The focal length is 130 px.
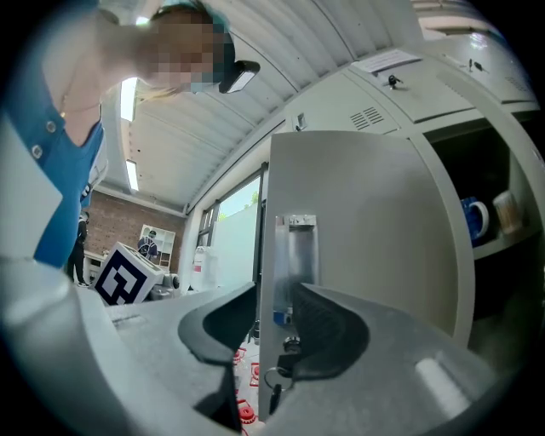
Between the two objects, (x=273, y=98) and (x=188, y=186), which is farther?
(x=188, y=186)

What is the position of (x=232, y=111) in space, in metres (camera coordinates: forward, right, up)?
(1.390, -0.546, 1.440)

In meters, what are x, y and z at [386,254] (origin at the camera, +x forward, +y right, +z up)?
(0.105, 0.117, -0.037)

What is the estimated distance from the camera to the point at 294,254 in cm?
11.9

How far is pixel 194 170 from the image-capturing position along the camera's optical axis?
2.474m

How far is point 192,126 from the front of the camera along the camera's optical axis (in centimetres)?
152.0

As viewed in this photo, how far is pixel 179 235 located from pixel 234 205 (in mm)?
2933

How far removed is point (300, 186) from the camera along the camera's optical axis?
146mm

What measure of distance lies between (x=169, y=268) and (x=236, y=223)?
132.02 inches

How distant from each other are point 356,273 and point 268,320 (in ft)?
0.305

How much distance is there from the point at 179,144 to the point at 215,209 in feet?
5.439

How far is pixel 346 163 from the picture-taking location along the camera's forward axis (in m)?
0.150

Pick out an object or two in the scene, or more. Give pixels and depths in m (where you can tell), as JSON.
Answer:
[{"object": "key ring", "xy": [275, 385]}, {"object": "metal latch plate", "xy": [294, 252], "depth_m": 0.119}, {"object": "blue mug", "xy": [474, 217]}, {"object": "open grey locker door", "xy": [366, 229], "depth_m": 0.116}]

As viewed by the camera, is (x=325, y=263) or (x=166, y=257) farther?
(x=166, y=257)

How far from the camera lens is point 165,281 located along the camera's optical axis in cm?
13.4

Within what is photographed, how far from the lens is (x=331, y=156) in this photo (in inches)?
6.18

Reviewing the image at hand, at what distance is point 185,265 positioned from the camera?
300.0 centimetres

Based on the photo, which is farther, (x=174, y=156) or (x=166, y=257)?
(x=166, y=257)
